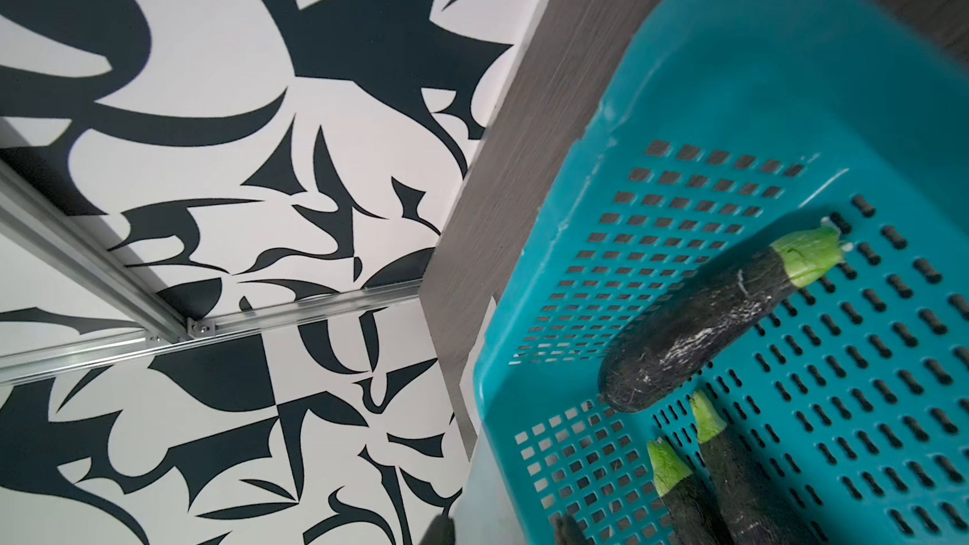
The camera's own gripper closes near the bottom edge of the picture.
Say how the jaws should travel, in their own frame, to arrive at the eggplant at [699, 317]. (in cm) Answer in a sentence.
In the tool frame, the eggplant at [699, 317] is offset from the fingertips by 9.3 centimetres to the right, 0.2 centimetres up and 10.8 centimetres forward.
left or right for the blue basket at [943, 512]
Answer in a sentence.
To grasp the blue basket, the jaws have to slide right.
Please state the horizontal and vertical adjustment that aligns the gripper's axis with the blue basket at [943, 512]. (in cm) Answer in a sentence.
To line the gripper up with the blue basket at [943, 512] in its own frame, it should move 16.6 centimetres to the right and 4.1 centimetres down.
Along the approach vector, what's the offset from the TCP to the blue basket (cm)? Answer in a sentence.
The gripper's remaining advance to be level with the blue basket is 3.9 centimetres.
